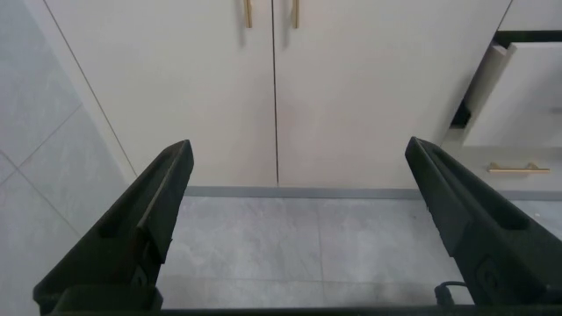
(1) Does the point at column 22, row 19 sit beyond the 37 in mark from the camera?
Solution: no
(2) Between the point at column 130, row 123 and the point at column 233, row 169, what's closest to the camera?
Solution: the point at column 130, row 123
(3) Compare the depth of the point at column 405, row 17 and the point at column 389, row 183; which is closer to the camera?
Solution: the point at column 405, row 17
(4) What's the length of the vector from the point at column 389, row 183 to the point at column 233, row 169 (inches)?
Solution: 15.7 in
